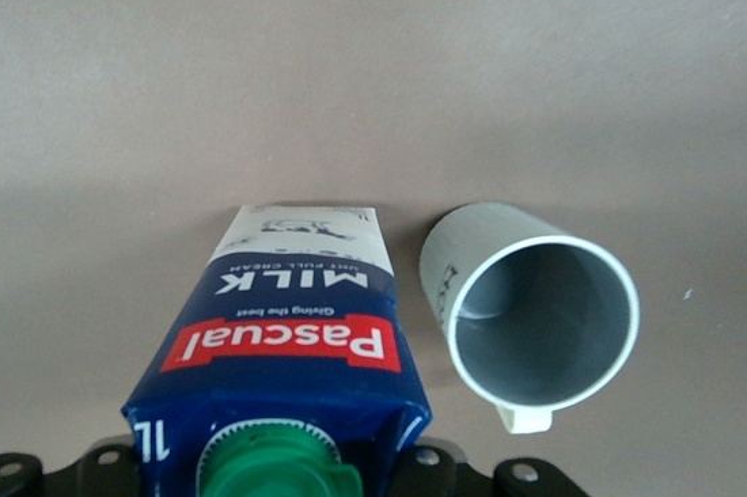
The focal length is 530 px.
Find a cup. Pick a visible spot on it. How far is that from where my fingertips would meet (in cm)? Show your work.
Where the fingertips would meet: pixel (285, 430), depth ≈ 16.4 cm
Cup: pixel (535, 306), depth ≈ 31.0 cm
Ahead = object depth - fingertip depth = 31.0 - 16.4 = 14.6 cm
Right of the fingertips ≈ 13.9 cm
Down from the fingertips ≈ -1.8 cm
Distance = √(ahead² + right² + down²) = √(14.6² + 13.9² + (-1.8)²) = 20.2 cm
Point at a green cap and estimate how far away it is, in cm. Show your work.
Location: (276, 490)
Edges: (200, 487), (360, 487)
Apparent size = 360 - 200 = 160 px
Real size ≈ 3.2 cm
Distance from the camera = focal length × real size / apparent size = 530 × 3.2 / 160 = 10.6 cm
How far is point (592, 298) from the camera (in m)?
0.258
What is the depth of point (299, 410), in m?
0.108
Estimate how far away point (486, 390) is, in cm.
23.8
